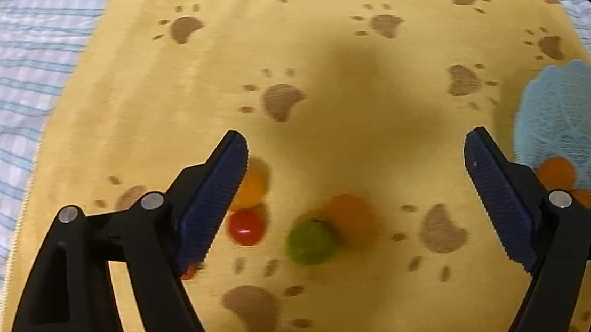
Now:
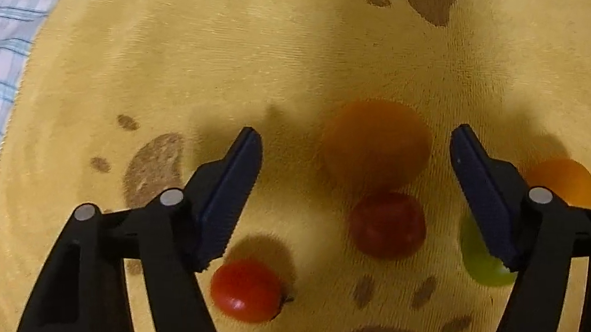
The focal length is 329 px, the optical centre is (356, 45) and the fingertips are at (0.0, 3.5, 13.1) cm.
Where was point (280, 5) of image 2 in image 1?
[191, 114]
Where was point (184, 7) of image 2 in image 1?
[139, 115]
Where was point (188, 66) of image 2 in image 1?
[144, 150]
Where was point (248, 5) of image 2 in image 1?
[174, 114]
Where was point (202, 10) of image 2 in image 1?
[149, 117]
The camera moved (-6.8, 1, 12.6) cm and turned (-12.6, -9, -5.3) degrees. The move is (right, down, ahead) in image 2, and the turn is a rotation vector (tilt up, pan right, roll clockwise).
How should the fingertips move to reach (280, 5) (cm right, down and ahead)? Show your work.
In image 1: (191, 114)
Lens distortion: too large to triangulate
Depth ≈ 16.8 cm
Right of the camera = (x − centre x) × depth ÷ focal length = (280 − 356) × 16.8 ÷ 329 = -3.9 cm
Down from the camera = (y − centre y) × depth ÷ focal length = (5 − 45) × 16.8 ÷ 329 = -2.0 cm
Offset = (right, down, depth) − fingertips = (-3.9, -2.0, 16.8) − (0.0, 3.5, 13.1) = (-3.9, -5.5, 3.7) cm
If I closed now, would that point be between the fingertips? no
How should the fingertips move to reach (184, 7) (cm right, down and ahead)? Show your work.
In image 1: (139, 115)
Lens distortion: too large to triangulate
Depth ≈ 16.2 cm
Right of the camera ≈ -9.4 cm
Down from the camera ≈ -2.1 cm
Offset = (right, down, depth) − fingertips = (-9.4, -2.1, 16.2) − (0.0, 3.5, 13.1) = (-9.4, -5.6, 3.1) cm
If I closed now, would that point be between the fingertips? no
